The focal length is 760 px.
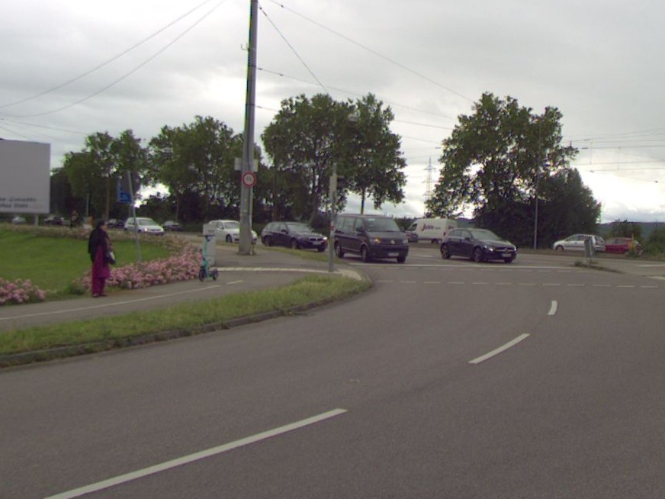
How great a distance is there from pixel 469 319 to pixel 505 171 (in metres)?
59.9

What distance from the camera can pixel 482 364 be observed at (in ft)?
29.9

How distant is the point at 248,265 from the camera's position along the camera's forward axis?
25622mm

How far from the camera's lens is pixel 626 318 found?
1380cm

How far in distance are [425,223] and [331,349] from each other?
60.8m

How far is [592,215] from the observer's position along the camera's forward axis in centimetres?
6810

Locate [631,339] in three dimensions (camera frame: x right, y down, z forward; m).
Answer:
(4.43, 1.29, 11.09)

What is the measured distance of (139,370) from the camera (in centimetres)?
881

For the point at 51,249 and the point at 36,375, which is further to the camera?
the point at 51,249

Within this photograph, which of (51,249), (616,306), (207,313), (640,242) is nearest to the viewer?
(207,313)

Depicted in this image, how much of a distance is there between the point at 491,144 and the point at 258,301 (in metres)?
58.2

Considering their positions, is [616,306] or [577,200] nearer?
[616,306]

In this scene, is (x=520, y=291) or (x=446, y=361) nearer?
(x=446, y=361)

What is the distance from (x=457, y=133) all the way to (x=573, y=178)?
1178 cm

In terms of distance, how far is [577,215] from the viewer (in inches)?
2649

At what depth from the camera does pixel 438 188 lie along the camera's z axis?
255ft

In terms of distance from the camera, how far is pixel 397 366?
9.01 metres

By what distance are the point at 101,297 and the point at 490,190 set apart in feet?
196

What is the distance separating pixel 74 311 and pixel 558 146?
65.6 m

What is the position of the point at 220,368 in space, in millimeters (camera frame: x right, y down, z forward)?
(-1298, 1348, 8932)

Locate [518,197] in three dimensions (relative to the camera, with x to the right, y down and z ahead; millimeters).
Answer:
(17666, -4688, 70974)

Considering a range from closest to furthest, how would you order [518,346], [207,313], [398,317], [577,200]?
[518,346]
[207,313]
[398,317]
[577,200]

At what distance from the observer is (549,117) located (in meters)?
69.9
